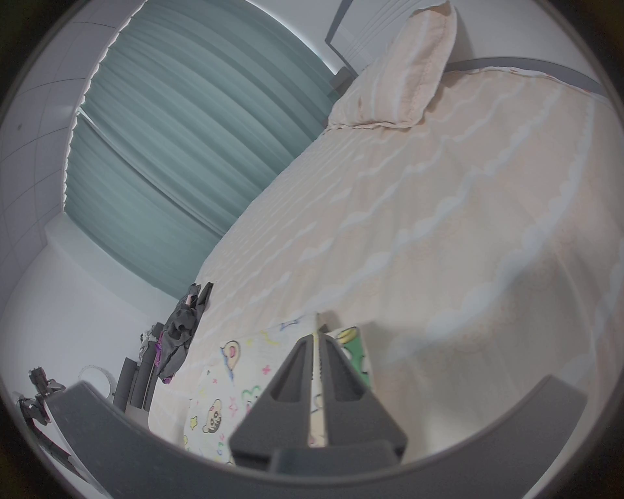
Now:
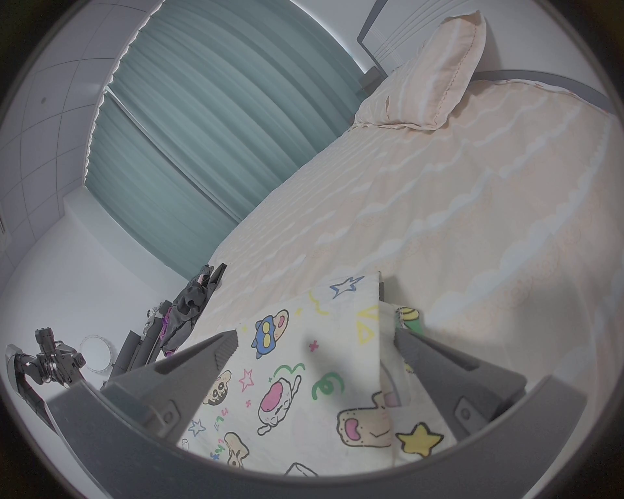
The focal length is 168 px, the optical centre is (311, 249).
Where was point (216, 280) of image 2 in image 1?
[204, 301]
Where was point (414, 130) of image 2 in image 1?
[389, 129]
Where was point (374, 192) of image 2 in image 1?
[355, 200]
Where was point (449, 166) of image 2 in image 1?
[431, 165]
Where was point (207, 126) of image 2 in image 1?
[181, 141]
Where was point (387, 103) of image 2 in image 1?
[360, 103]
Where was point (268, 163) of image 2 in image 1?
[246, 173]
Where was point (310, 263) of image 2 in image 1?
[296, 282]
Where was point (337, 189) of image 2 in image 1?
[316, 198]
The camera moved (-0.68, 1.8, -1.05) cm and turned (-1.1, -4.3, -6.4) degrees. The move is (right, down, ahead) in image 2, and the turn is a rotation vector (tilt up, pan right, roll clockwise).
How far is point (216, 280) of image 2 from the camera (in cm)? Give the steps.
In image 1: (204, 301)
Lens distortion: too large to triangulate
Estimated depth ~ 54.3 cm
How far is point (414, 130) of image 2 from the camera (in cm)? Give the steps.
In image 1: (389, 129)
Lens distortion: too large to triangulate
Estimated depth ~ 28.2 cm
